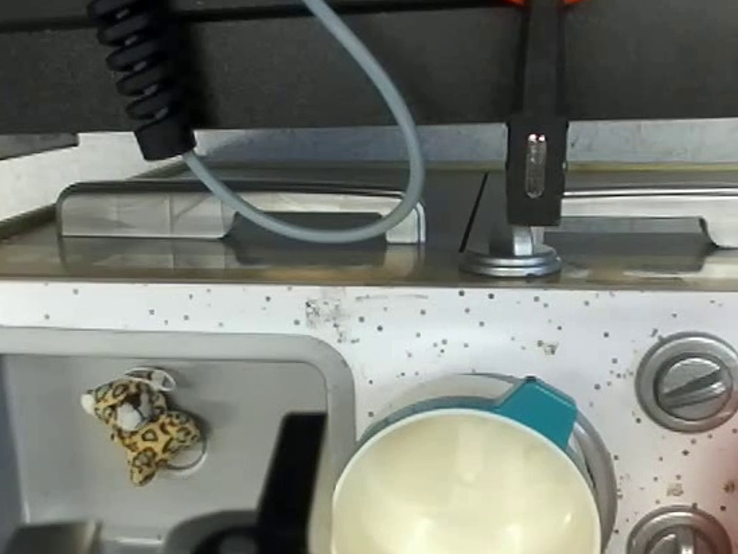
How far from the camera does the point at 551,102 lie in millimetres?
306

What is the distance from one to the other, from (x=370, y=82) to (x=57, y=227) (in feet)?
1.335

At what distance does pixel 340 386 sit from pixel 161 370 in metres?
0.157

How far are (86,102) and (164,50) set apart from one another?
0.137 ft

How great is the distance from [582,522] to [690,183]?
25.5 cm

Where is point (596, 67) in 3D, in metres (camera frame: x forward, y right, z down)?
(0.325, 0.075, -0.069)

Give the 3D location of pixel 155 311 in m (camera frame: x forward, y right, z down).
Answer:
(0.542, -0.115, 0.019)

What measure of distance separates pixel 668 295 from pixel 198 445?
0.318 m

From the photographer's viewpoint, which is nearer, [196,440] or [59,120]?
[59,120]

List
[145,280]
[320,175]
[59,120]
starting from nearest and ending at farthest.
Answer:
[59,120] → [145,280] → [320,175]

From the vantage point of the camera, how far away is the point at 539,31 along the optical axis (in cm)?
30.7

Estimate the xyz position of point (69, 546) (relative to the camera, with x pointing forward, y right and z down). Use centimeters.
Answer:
(10.8, -3.3, 2.9)

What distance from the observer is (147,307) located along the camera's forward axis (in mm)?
543

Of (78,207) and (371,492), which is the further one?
(78,207)

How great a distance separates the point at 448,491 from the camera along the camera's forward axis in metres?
0.482

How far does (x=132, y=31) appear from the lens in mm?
342

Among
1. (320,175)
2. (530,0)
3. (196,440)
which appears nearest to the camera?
(530,0)

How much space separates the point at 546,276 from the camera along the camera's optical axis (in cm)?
51.2

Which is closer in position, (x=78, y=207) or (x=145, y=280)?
(x=145, y=280)

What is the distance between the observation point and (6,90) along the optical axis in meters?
0.373

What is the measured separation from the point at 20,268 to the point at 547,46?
0.388 m

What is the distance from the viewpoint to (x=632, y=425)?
1.625 feet

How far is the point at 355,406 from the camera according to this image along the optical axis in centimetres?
52.3
